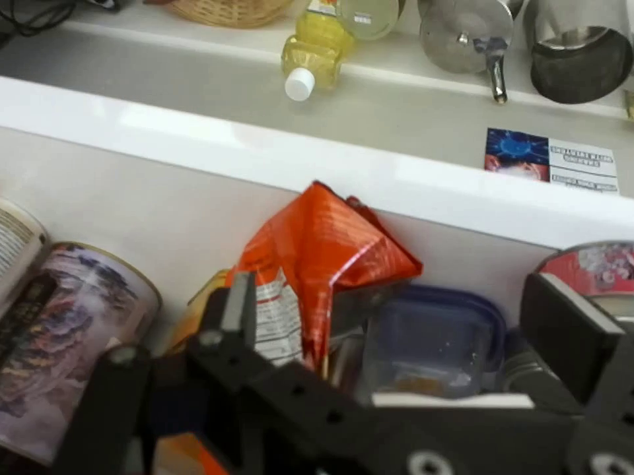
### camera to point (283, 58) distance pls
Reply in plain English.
The range from the camera to point (283, 58) is 0.571 m.

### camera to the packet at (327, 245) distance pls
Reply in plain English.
The range from the camera to the packet at (327, 245) is 0.210 m.

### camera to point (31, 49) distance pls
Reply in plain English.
The range from the camera to point (31, 49) is 0.660 m.

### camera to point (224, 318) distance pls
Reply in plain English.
The range from the camera to point (224, 318) is 0.127 m.

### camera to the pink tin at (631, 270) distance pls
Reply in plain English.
The range from the camera to the pink tin at (631, 270) is 0.187 m.

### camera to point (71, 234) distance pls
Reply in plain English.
The range from the camera to point (71, 234) is 0.339 m.

